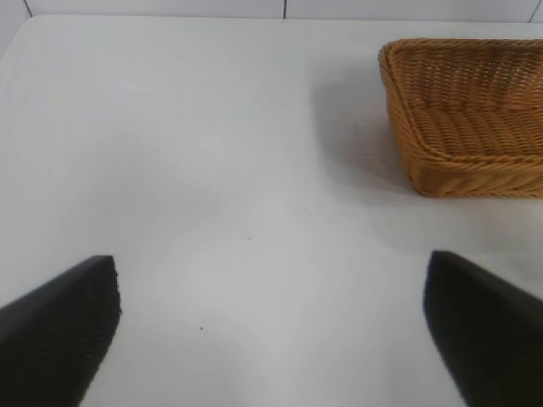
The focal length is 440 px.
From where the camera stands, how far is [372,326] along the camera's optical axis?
373mm

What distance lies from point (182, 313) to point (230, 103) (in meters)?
0.283

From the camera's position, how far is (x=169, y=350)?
353 millimetres

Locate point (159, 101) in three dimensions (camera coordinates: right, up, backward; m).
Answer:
(-0.149, 0.115, -0.554)

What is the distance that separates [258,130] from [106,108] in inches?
7.47

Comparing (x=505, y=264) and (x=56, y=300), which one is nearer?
(x=56, y=300)

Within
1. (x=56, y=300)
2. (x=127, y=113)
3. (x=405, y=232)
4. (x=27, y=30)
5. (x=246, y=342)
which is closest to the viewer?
(x=56, y=300)

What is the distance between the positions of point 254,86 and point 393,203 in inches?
9.72

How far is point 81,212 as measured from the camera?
440 mm

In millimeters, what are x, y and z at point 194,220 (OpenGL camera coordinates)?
(-82, -29, -438)

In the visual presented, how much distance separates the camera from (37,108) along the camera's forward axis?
21.08 inches

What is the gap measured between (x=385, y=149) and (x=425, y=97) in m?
0.094

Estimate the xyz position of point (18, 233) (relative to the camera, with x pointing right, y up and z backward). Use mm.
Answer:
(-247, -40, -421)

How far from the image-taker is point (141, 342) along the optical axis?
1.172 ft

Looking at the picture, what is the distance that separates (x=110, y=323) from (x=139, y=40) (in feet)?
1.962

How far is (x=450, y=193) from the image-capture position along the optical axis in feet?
1.467

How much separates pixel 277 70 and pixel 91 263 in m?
0.529

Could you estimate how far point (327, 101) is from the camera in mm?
567

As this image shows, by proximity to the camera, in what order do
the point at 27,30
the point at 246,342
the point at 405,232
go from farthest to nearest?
the point at 27,30, the point at 405,232, the point at 246,342

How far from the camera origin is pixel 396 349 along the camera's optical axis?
1.184 feet

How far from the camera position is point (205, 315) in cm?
37.3

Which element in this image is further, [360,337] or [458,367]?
[360,337]

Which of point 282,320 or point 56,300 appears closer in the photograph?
point 56,300
